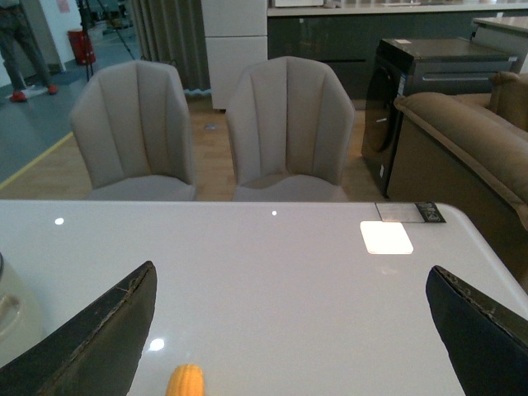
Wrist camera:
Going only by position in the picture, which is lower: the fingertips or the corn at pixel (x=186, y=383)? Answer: the corn at pixel (x=186, y=383)
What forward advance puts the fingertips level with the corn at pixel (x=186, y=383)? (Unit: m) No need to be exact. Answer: 0.14 m
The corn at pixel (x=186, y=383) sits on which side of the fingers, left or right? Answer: left
